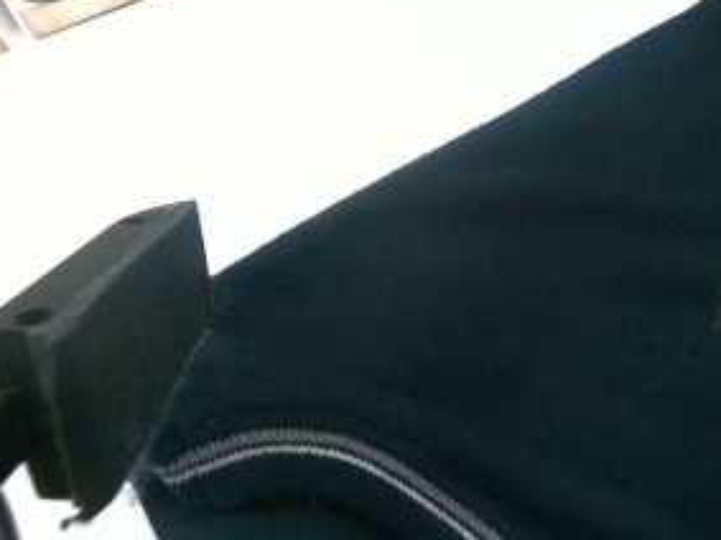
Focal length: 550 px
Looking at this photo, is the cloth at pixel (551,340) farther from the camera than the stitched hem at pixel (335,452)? yes
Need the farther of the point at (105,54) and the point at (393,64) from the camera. point at (105,54)
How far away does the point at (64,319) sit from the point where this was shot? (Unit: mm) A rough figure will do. 67
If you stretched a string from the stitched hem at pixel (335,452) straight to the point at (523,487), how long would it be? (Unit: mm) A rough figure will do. 65
